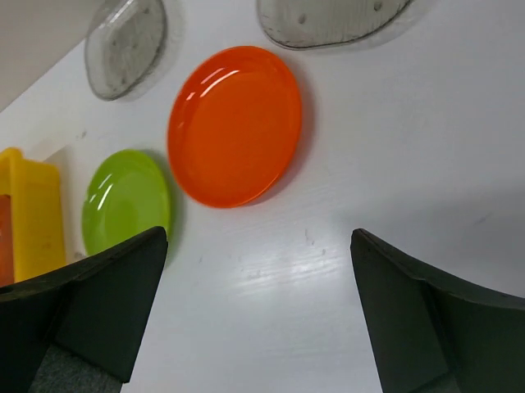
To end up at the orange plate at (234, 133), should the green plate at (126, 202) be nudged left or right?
right
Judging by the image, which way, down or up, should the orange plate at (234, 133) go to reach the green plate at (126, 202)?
down
